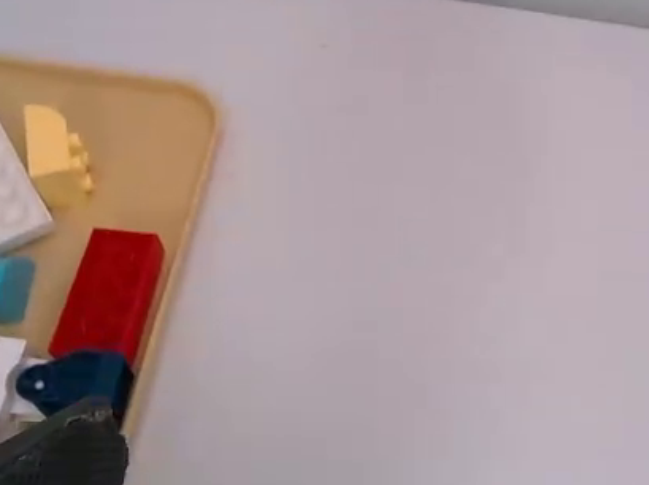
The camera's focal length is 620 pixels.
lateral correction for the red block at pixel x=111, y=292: left
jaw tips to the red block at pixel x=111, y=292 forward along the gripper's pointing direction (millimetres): 171
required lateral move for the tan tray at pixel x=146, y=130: left
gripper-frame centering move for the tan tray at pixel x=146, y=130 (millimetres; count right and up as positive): (-159, -44)
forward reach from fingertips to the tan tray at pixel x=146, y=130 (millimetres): 277
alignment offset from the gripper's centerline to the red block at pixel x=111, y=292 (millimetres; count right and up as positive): (-142, -87)
